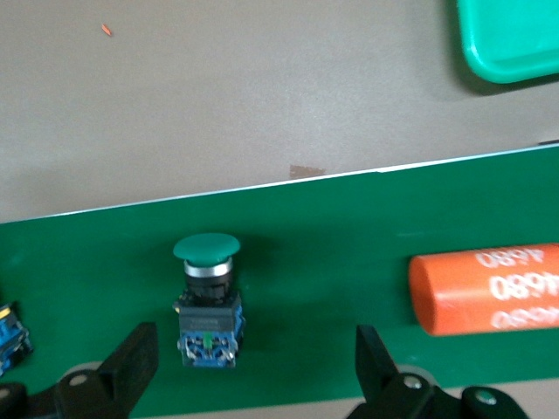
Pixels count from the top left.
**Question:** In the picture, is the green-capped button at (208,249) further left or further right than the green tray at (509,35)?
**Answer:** Left.

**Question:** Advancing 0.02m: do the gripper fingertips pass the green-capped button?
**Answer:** Nope.

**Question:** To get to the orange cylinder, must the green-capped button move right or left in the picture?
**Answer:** Right.

